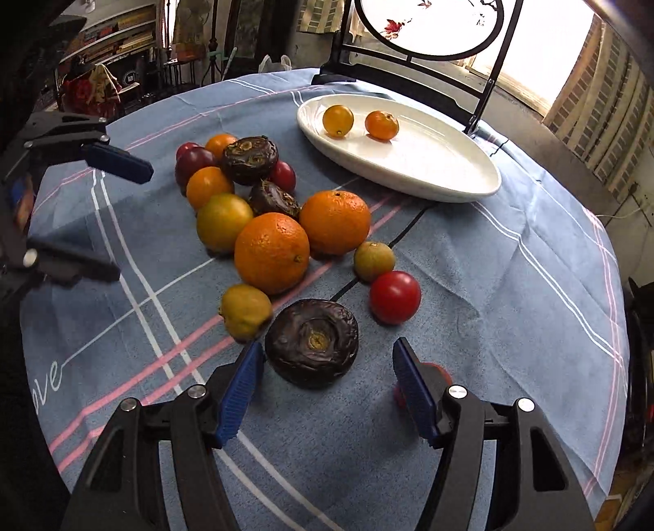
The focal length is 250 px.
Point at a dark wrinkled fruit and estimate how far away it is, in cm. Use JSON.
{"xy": [312, 340], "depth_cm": 11.1}
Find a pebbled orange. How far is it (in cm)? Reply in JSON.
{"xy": [271, 251], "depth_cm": 12.3}
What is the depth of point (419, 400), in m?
0.079
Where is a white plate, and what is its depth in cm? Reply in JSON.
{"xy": [430, 161], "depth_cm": 26.8}
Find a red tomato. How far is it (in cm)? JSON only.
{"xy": [396, 290], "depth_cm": 13.3}
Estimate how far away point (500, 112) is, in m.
0.703
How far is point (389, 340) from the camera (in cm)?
13.9
